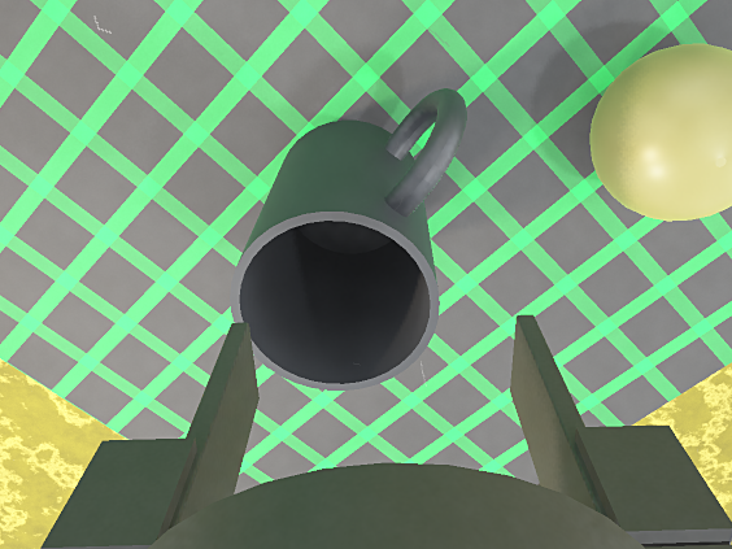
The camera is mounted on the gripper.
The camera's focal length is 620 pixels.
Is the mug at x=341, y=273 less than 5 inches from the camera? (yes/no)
No
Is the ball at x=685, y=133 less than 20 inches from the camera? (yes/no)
Yes
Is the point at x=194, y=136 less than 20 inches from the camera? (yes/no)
Yes
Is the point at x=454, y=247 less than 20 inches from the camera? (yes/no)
Yes
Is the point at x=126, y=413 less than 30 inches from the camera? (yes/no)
Yes
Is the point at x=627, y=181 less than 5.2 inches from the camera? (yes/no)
No
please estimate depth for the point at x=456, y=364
About 13.2 inches
